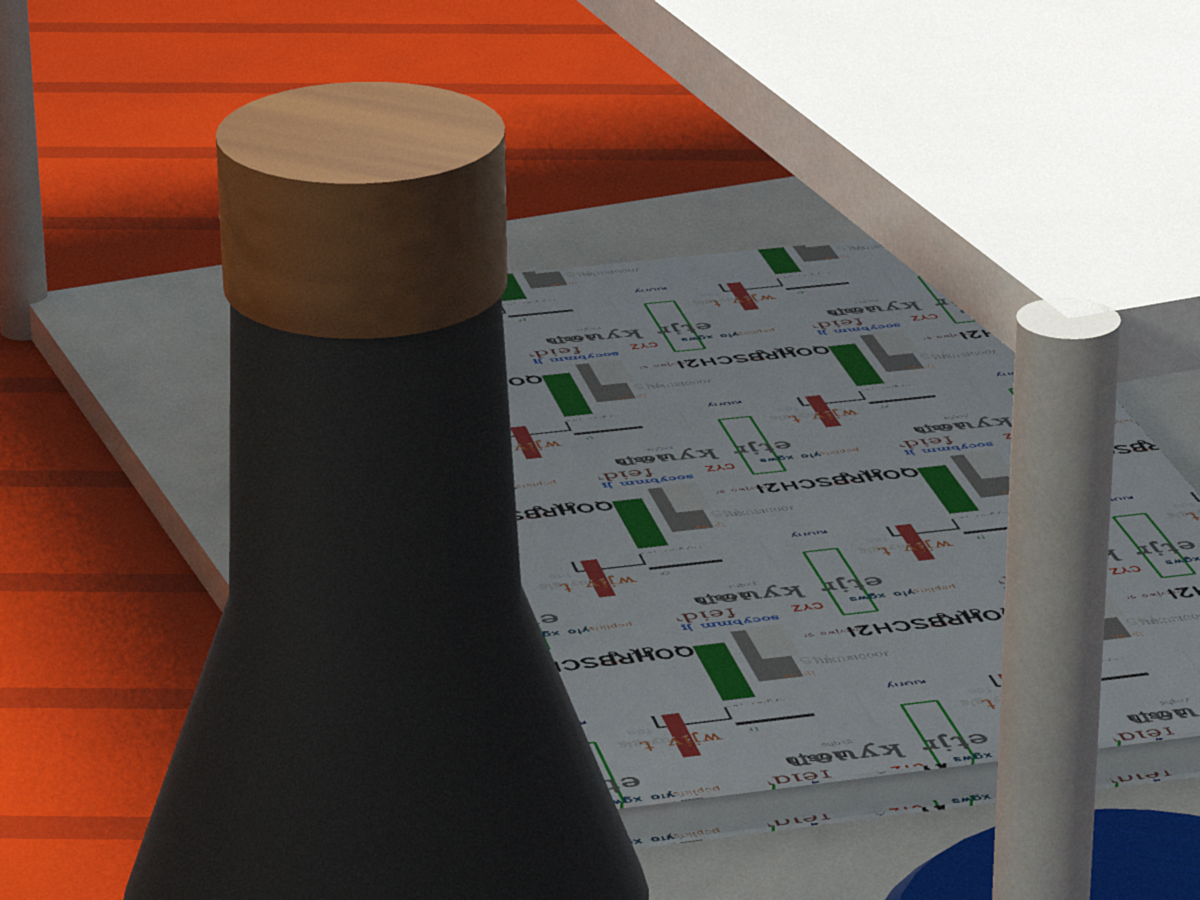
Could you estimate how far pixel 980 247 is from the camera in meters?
0.47

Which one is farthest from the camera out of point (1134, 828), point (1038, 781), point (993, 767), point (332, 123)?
point (993, 767)

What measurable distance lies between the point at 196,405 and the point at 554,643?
6.10 inches

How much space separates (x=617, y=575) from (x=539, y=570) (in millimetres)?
16

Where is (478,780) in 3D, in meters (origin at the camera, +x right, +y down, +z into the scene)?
(-0.013, 0.035, 0.432)

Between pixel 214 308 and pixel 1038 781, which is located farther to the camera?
pixel 214 308

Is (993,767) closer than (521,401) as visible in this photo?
Yes

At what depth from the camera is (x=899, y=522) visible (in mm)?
817

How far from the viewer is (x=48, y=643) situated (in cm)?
81.4

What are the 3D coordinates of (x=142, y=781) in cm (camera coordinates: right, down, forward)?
(-8.6, 6.3, 76.3)

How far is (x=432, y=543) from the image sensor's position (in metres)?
0.42

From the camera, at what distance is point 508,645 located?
17.16 inches

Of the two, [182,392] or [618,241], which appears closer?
[182,392]

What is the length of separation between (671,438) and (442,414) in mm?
436

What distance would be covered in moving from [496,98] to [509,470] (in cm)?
67.5

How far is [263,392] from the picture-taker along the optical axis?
1.381ft

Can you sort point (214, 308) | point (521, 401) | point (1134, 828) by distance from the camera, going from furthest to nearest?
point (214, 308), point (521, 401), point (1134, 828)

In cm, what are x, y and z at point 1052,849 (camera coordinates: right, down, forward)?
(5.3, 4.6, 46.9)

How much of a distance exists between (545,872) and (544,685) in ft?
0.07

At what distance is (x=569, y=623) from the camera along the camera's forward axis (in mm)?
778

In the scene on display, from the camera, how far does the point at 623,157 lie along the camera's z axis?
3.477ft

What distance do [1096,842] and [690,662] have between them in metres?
0.13

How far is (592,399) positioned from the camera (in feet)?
2.86
